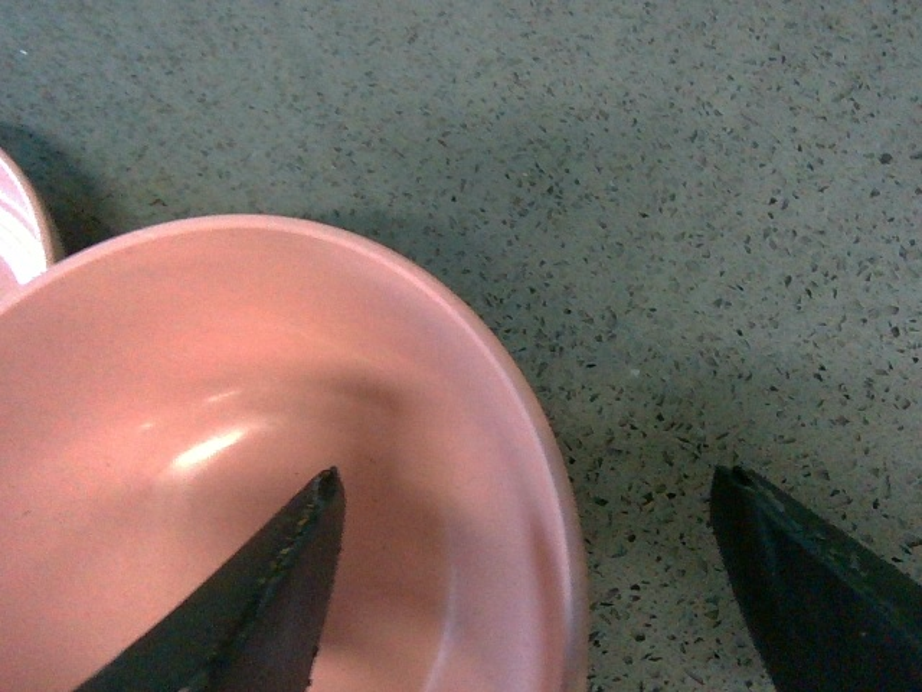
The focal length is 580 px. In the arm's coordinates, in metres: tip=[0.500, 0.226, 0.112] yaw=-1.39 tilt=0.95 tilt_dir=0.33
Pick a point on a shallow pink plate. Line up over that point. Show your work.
Shallow pink plate: pixel (193, 364)
Going straight down, the gripper lands at: (507, 481)
Gap right in the picture ≈ -0.076 m
Gap up in the picture ≈ 0.032 m
Picture right, in the arm's axes = (cos(yaw), sin(yaw)) = (cos(-1.39), sin(-1.39)) = (0.180, -0.984)
Picture up, in the arm's axes = (-sin(yaw), cos(yaw)) = (0.984, 0.180)
Move = gap right × picture right + gap up × picture up = -0.076 × (0.180, -0.984) + 0.032 × (0.984, 0.180) = (0.018, 0.081) m
Target = tip + move = (0.500, 0.226) + (0.018, 0.081) = (0.518, 0.307) m
Length of the move = √(0.018² + 0.081²) = 0.083 m
Lined up before the move (within 0.02 m)? 0.083 ≥ 0.02, so no
